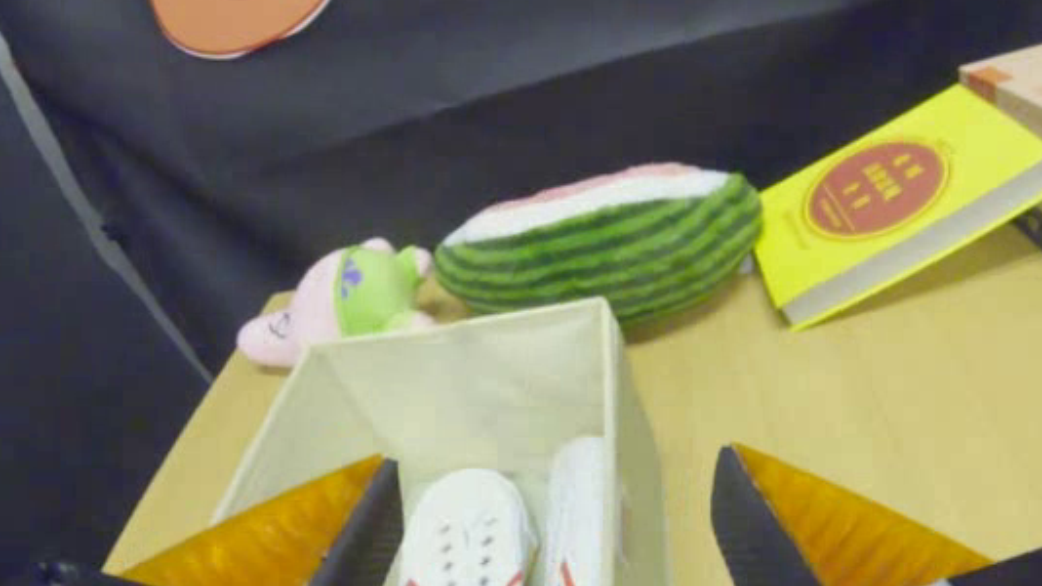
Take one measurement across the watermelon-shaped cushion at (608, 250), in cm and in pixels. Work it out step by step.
Physical size ≈ 28.0 cm
Edge pixels: (451, 292), (759, 211)
Size in the image = √((759 − 451)² + (292 − 211)²) = 318 px
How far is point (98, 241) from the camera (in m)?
0.891
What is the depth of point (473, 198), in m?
0.816
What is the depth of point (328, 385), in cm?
36.0
